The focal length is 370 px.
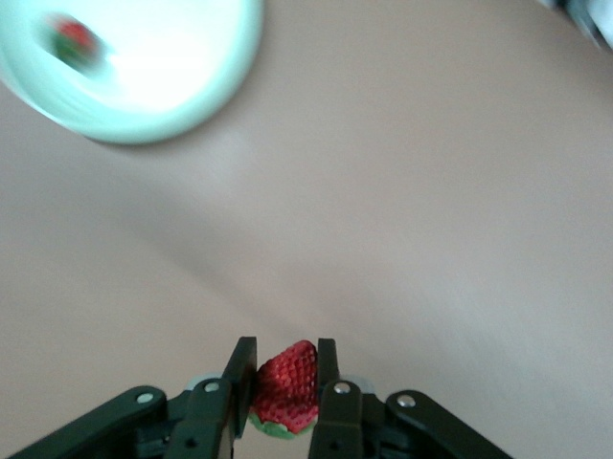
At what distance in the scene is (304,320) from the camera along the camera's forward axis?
0.299 meters

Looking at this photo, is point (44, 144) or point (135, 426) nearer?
point (135, 426)

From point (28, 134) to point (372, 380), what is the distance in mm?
340

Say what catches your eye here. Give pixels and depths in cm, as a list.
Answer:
- strawberry [284, 384]: 14.1 cm

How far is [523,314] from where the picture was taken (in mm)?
298

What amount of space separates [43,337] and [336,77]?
317mm

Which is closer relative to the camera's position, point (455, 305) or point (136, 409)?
point (136, 409)

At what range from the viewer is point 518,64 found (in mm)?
289

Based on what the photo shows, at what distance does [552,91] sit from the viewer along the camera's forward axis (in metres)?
0.290

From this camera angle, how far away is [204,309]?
29.9 cm

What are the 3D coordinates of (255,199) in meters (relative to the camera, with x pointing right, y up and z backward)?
(-0.043, 0.027, -0.295)

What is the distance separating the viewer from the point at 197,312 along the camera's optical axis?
29.9cm

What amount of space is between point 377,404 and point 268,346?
0.194 meters

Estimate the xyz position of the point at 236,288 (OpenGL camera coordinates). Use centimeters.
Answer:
(-5.9, -4.4, -29.8)

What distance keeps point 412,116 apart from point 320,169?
0.084 meters

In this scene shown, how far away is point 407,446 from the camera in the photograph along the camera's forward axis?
0.339 ft

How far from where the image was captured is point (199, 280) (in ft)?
0.978
